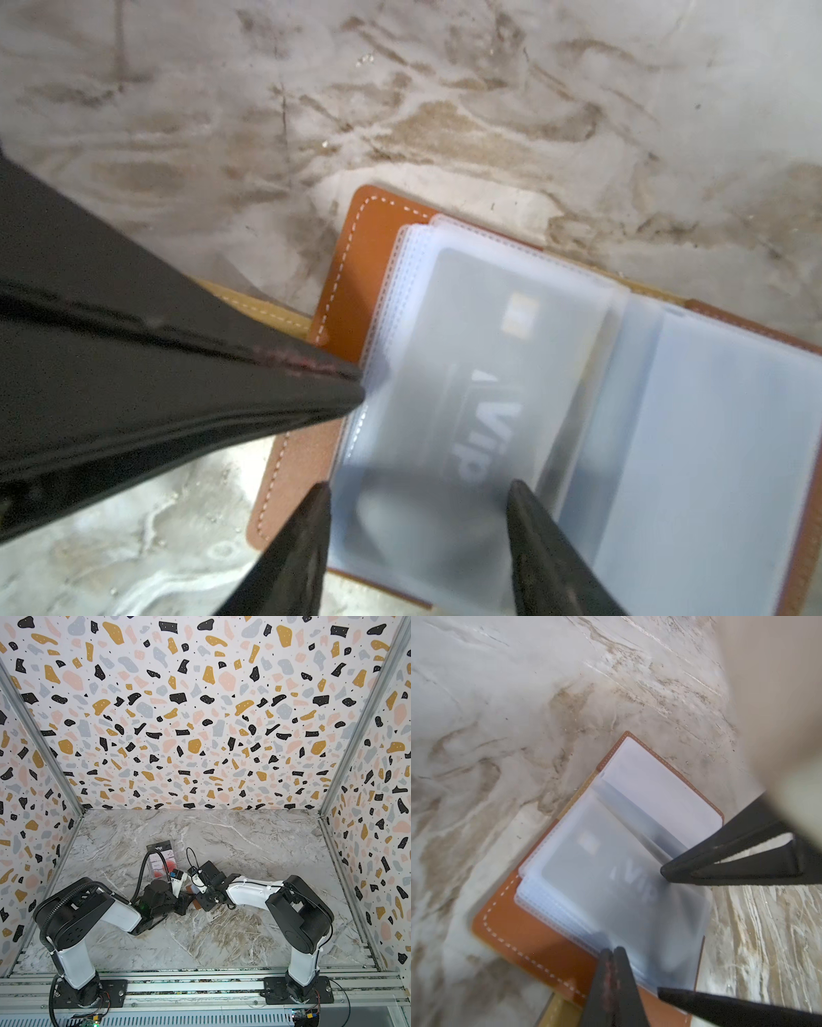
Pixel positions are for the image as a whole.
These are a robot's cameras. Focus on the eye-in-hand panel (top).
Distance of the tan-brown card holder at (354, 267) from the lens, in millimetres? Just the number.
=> 101
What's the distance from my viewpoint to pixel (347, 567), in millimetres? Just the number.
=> 96
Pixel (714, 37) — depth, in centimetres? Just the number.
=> 10
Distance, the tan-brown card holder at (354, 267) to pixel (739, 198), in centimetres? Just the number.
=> 12
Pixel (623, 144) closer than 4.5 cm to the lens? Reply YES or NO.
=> NO.
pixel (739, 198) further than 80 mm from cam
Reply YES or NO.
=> YES.
